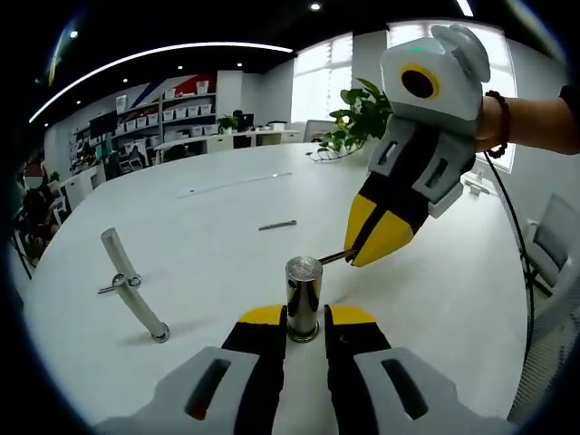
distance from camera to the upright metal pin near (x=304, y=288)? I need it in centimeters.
Looks like 9.2 cm.

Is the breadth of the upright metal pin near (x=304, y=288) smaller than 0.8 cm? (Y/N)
N

